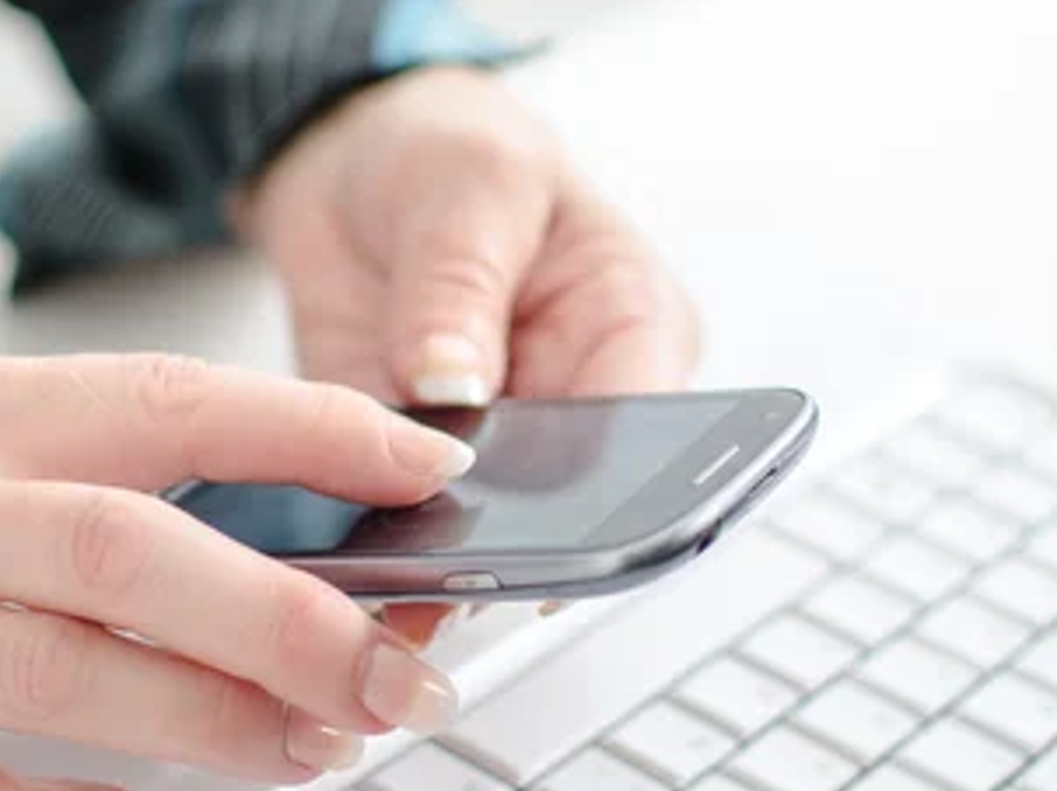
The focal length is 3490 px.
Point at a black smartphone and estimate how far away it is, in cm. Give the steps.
Position in the image: (537, 502)
Edge pixels: (173, 502), (810, 439)
Span in pixels = √((810 − 173)² + (502 − 439)²) = 640 px
True span ≈ 9.7 cm
Distance from the camera = focal length × true span / span in pixels = 3490 × 9.7 / 640 = 52.9 cm
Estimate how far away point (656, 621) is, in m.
0.59
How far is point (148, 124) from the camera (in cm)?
74.2
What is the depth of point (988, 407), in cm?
63.9
